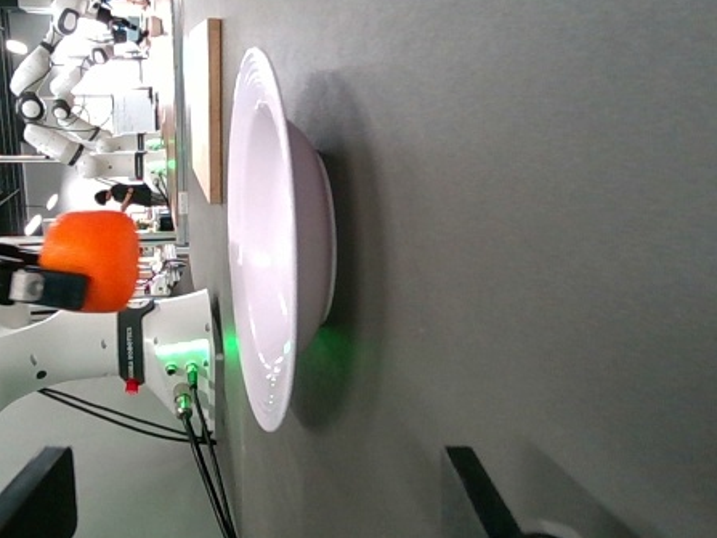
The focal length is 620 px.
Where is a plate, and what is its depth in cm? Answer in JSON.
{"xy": [268, 317], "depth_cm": 40.3}
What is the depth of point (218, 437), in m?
0.974
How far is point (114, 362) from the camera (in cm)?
91.7
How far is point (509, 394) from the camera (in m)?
0.170
